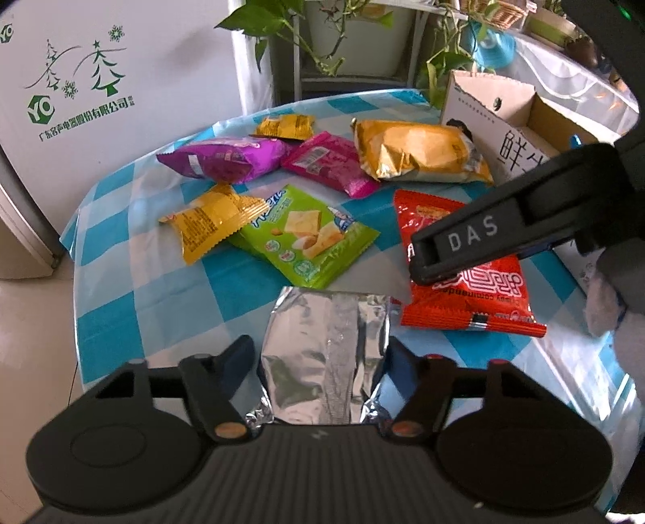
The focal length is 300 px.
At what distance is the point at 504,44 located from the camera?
324 millimetres

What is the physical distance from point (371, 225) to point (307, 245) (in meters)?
0.06

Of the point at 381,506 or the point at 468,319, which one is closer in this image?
the point at 381,506

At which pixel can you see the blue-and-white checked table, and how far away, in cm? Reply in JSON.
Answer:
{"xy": [169, 290], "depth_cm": 18.4}

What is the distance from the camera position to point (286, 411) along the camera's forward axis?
108mm

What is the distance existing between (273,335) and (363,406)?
50 mm

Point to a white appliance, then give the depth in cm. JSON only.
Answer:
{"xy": [100, 100], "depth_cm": 28.5}

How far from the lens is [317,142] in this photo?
27.4cm

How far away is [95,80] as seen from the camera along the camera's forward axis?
0.26 meters

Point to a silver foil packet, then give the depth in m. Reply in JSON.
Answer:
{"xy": [322, 343], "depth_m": 0.124}

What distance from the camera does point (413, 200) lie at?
194 millimetres

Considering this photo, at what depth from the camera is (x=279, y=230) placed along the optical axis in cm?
19.3

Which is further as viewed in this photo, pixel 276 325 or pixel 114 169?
pixel 114 169

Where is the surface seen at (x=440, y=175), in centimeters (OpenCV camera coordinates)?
(9.9, -7.8, 22.4)

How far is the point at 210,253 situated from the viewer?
7.91 inches

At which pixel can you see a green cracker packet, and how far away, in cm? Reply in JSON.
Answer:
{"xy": [306, 238], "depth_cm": 19.1}

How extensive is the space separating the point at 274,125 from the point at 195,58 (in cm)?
14.1

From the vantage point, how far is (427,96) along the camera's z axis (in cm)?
36.6

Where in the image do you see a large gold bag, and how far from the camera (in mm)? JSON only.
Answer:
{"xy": [419, 148], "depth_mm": 212}

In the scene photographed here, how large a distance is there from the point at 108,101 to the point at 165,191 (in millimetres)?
219

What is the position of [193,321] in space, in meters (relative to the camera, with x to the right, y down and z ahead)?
(-0.077, 0.032, 0.171)

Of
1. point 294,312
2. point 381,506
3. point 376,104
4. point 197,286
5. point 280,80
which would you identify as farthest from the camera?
point 280,80
